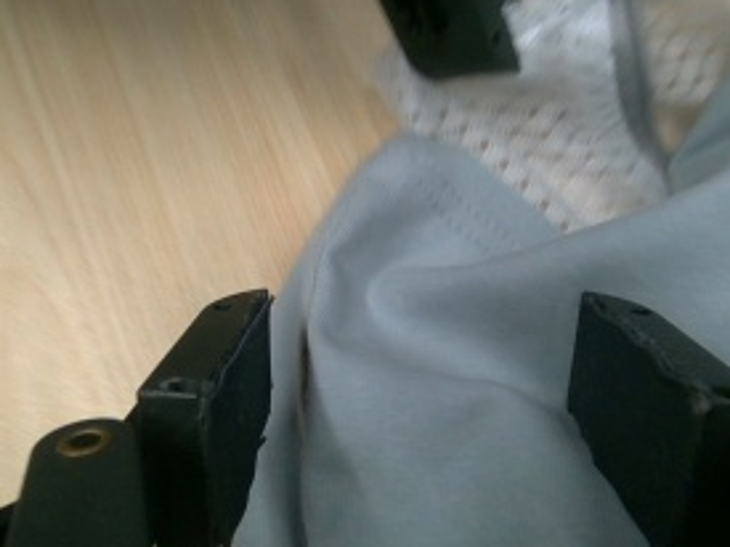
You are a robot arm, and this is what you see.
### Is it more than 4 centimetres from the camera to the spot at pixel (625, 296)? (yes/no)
yes

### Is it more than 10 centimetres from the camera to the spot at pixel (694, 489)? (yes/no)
no

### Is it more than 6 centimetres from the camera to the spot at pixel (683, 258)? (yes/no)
yes

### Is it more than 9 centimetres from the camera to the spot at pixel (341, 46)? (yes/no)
yes

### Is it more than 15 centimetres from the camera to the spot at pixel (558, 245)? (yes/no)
no

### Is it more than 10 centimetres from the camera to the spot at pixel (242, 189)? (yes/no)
yes

